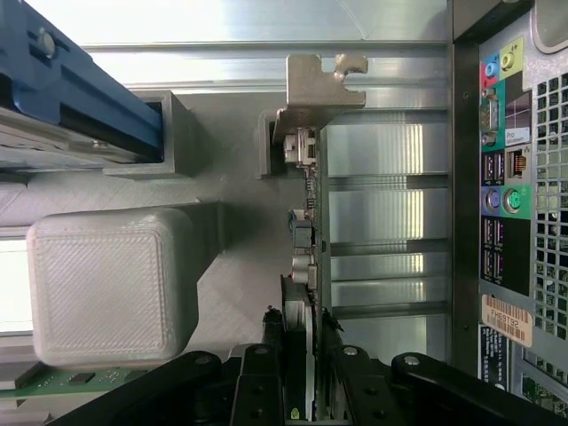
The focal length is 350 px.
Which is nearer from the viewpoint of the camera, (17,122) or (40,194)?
(17,122)

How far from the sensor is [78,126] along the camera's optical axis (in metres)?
0.10

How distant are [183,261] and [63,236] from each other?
0.02 meters

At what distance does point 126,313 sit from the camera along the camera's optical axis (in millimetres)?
63

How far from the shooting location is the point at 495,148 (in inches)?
7.21

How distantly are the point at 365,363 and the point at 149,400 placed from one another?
0.06 metres

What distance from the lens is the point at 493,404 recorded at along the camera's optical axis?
80mm

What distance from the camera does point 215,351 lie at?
0.21 metres

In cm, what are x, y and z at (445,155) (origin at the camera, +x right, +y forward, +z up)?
(10.0, 21.5, 3.8)

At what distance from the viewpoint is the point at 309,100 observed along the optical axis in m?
0.09

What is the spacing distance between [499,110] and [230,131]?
145 millimetres

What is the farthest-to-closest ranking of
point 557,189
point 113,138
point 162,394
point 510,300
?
point 510,300, point 557,189, point 113,138, point 162,394

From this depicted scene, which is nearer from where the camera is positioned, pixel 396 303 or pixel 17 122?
pixel 17 122

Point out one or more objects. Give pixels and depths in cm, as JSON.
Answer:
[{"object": "gpu", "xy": [305, 222], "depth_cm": 13.5}, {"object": "silvery metal bracket", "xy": [318, 85], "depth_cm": 9.4}]

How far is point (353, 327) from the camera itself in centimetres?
22.0

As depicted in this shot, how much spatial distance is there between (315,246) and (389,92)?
0.13 metres

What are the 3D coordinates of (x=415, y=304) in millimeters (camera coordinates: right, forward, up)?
(84, 221, -56)

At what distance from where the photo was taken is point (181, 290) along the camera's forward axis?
0.222ft
